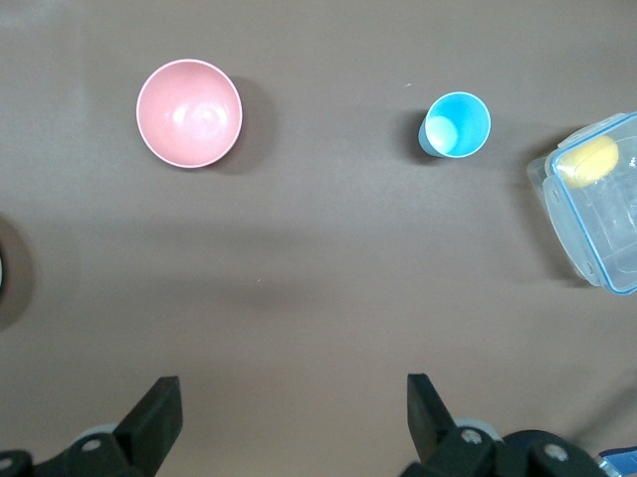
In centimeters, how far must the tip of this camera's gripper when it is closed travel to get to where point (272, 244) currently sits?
40.1

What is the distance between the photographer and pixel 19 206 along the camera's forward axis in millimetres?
562

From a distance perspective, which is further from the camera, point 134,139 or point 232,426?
point 232,426

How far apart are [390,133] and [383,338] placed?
0.968 feet

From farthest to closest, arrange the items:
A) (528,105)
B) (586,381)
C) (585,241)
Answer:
1. (586,381)
2. (528,105)
3. (585,241)

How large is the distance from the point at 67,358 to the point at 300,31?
59.4cm

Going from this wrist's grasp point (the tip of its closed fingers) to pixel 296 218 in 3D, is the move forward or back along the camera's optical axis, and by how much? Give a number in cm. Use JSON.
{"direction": "forward", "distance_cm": 38.9}

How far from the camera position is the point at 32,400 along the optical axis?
591 millimetres

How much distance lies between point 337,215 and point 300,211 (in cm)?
5.4

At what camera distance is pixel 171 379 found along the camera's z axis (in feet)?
0.473

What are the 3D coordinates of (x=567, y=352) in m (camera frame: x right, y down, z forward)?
(0.363, 0.166, 0.562)

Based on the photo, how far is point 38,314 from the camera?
57.8cm

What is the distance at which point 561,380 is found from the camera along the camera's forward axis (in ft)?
1.856

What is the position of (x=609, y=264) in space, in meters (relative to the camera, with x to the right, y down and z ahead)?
(0.384, 0.033, 0.507)

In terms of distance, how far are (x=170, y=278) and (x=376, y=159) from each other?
1.135ft

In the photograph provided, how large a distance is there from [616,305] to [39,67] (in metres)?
0.896

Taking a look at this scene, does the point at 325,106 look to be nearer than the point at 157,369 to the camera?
Yes

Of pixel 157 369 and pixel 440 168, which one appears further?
pixel 157 369

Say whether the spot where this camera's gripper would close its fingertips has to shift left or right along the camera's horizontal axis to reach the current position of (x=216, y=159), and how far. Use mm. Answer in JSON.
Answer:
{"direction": "left", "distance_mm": 127}

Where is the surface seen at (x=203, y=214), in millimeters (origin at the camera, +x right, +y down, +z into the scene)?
(-169, -37, 556)

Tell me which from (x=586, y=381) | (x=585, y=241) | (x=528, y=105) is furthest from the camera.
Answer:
(x=586, y=381)

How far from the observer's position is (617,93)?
1.722 feet

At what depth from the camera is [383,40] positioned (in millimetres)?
527

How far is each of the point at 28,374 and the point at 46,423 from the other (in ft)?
0.273

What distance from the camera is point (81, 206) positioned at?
1.836 feet

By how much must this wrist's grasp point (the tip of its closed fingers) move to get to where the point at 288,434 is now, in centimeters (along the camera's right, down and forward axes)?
(-3.9, 23.8, 42.0)

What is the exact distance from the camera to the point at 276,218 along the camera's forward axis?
0.554 meters
